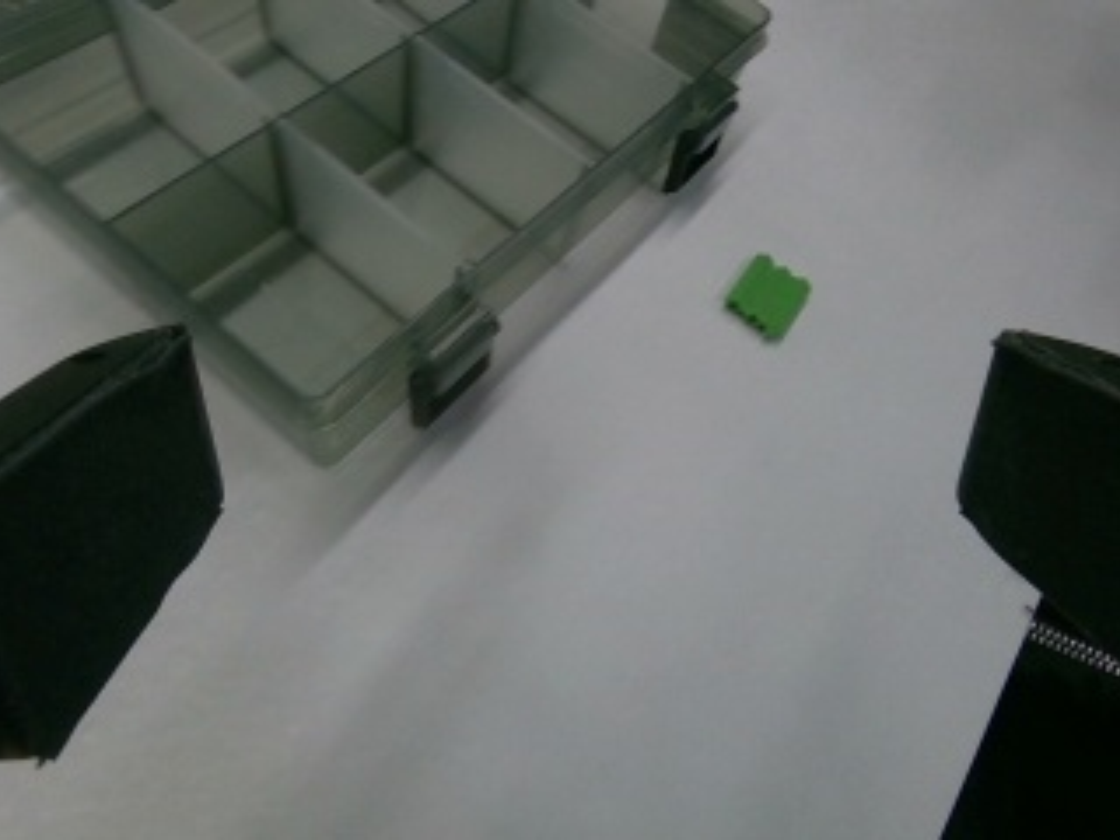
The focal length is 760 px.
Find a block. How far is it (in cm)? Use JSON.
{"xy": [768, 295], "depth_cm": 23.6}
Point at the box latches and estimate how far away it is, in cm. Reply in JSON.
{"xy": [446, 372], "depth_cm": 17.9}
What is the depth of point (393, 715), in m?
0.168
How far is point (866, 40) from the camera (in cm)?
31.5
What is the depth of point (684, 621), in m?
0.190
